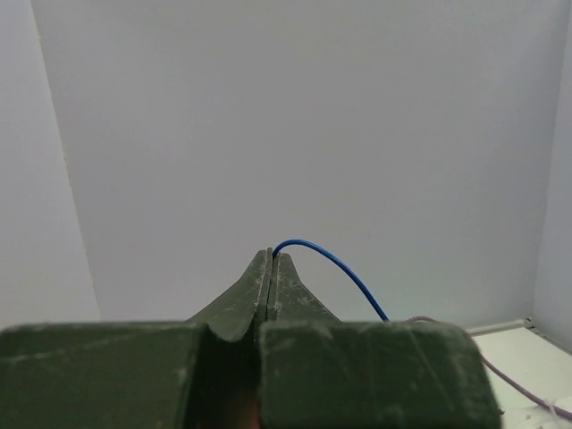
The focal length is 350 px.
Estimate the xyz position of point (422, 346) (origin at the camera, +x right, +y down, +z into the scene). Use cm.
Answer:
(1.3, 1.2, 3.3)

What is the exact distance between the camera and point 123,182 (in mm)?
717

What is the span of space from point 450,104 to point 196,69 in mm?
582

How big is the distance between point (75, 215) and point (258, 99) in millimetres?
440

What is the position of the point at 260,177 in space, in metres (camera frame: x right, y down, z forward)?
(-0.062, -0.093, 0.775)

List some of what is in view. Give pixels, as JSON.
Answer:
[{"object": "thin blue cable", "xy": [340, 264]}]

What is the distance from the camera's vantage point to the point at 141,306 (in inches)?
31.36

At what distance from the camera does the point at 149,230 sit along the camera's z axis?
0.755 metres

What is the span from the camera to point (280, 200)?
79.9 cm

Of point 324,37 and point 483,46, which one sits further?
point 483,46

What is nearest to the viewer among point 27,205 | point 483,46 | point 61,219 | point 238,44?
point 27,205

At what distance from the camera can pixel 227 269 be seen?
32.14 inches

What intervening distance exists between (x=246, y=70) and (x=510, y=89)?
64.2 cm

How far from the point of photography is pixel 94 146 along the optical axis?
27.00 inches

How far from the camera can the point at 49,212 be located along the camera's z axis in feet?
1.933

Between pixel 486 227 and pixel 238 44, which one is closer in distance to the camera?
pixel 238 44

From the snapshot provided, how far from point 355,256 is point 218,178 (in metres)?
0.385

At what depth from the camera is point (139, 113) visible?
2.254ft
